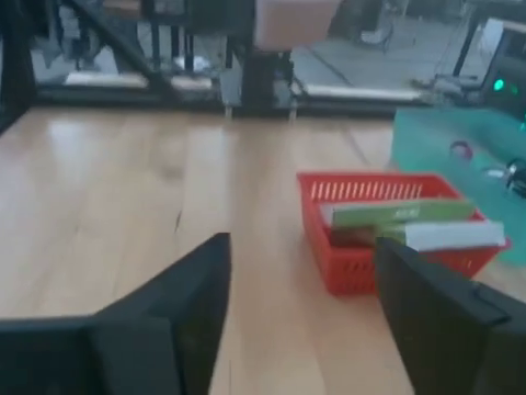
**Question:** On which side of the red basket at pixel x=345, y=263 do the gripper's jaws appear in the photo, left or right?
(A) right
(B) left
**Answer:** B

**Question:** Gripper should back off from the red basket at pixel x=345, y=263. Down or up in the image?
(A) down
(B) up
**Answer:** B

